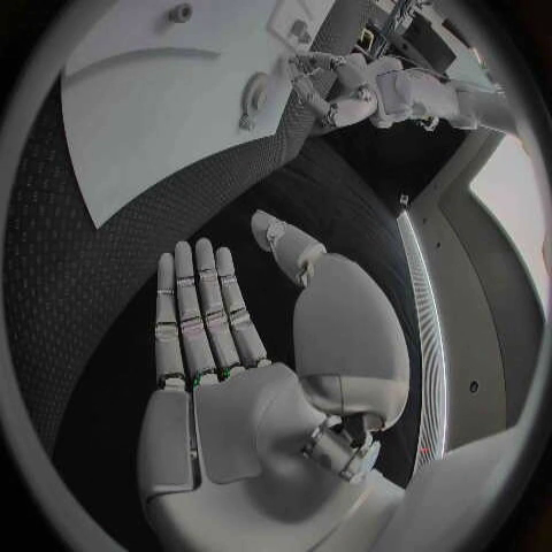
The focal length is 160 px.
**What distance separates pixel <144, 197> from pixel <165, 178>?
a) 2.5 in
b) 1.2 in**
b)

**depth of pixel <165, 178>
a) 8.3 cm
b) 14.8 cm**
b)

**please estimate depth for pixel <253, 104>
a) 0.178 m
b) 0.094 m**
a)

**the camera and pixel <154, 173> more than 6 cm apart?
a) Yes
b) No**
a)

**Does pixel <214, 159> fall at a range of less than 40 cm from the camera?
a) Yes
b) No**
a)

